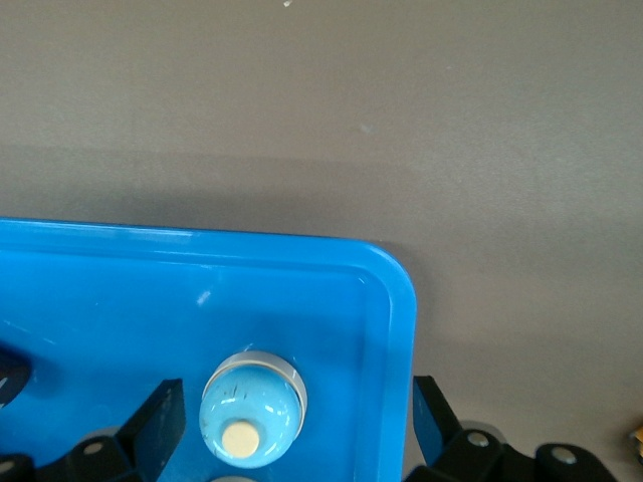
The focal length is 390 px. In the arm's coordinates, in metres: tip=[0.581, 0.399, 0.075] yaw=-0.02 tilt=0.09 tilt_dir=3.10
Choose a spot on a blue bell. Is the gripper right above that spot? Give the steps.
Blue bell: at (250, 411)
Spot straight below the gripper: (316, 325)
Gap right in the image: about -0.033 m
Gap up in the image: about -0.038 m
Image right, in the arm's axes = (cos(yaw), sin(yaw)) = (cos(-0.02), sin(-0.02)) = (1.000, -0.020)
Image up, in the arm's axes = (-sin(yaw), cos(yaw)) = (0.020, 1.000)
Move = gap right * image right + gap up * image up = -0.033 * (1.000, -0.020) + (-0.038) * (0.020, 1.000) = (-0.034, -0.037) m
Goal = tip + move = (0.581, 0.399) + (-0.034, -0.037) = (0.547, 0.362) m
Length of the move = sqrt((-0.034)^2 + (-0.037)^2) = 0.050 m
Lined up (within 0.02 m)? 0.050 >= 0.02, so no
